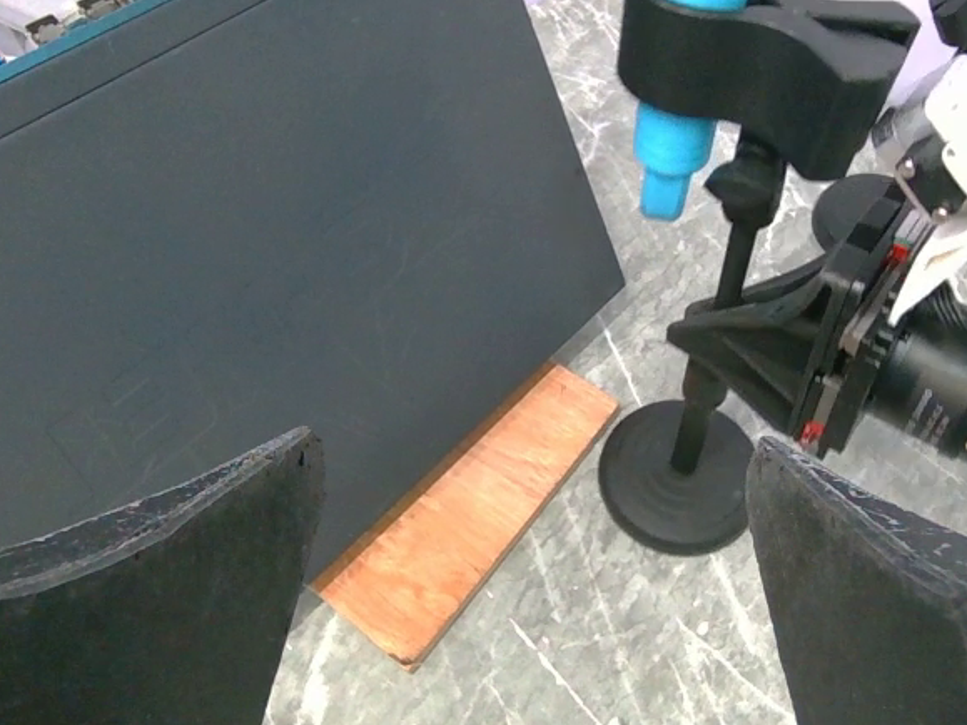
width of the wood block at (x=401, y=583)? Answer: 7.0 cm
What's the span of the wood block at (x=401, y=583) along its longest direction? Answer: 21.7 cm
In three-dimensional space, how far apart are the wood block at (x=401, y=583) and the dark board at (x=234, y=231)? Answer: 23.0 cm
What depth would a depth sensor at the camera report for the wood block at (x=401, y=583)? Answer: 44.3 cm
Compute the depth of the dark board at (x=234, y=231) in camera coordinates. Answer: 34.3 cm
